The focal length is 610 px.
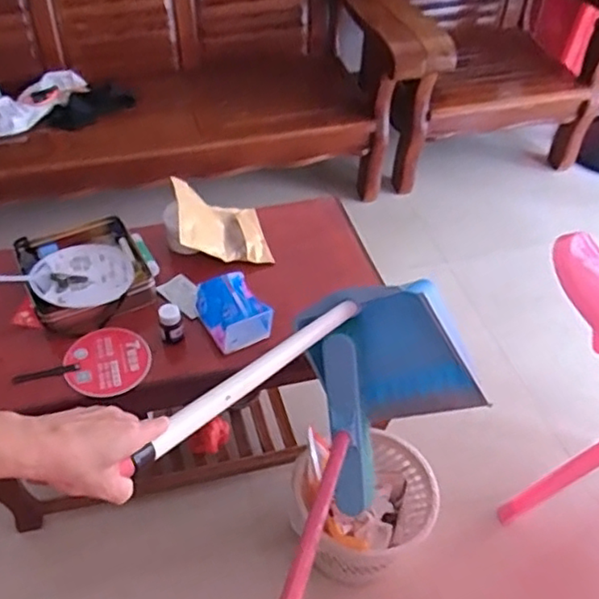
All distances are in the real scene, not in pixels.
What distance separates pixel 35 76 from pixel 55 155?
1.057 feet

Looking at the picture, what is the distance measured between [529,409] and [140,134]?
53.24 inches

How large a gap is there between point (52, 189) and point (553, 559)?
5.313ft

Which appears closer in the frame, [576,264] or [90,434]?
[90,434]

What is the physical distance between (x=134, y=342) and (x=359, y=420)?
454 mm

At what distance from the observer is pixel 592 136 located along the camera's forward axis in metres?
2.399

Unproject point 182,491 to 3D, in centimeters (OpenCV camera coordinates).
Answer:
(-27.8, 45.6, 137.1)

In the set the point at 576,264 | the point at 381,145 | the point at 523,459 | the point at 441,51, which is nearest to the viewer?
the point at 576,264

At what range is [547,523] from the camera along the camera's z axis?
1345 millimetres

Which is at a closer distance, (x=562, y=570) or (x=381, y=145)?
(x=562, y=570)

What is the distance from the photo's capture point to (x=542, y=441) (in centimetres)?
152.5

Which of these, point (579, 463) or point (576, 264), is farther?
point (579, 463)

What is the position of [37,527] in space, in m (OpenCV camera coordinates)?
(-0.590, 0.514, 1.261)

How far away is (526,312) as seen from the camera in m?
1.728

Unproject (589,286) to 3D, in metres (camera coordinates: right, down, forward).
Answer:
(0.333, -0.007, 0.768)

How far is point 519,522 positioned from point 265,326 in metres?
0.739

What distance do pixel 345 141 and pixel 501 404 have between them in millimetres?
890

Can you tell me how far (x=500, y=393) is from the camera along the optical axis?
1645 millimetres

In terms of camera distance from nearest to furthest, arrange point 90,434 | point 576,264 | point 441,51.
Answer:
point 90,434
point 576,264
point 441,51

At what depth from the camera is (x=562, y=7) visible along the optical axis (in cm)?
240.8

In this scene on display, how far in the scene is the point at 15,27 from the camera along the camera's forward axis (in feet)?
6.430

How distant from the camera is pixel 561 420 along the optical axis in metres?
1.543

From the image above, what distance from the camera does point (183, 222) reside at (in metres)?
1.194
